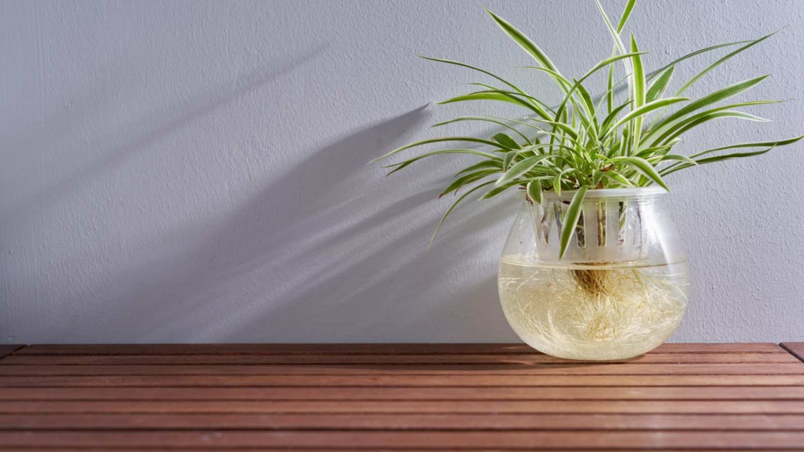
- sensor-to-green plant leaf at (446, 140) distance (metres): 0.63
- est. distance the wooden slat at (333, 348) to the green plant leaf at (446, 140) (metres): 0.20
- the surface at (169, 193) camera distance (metres): 0.71
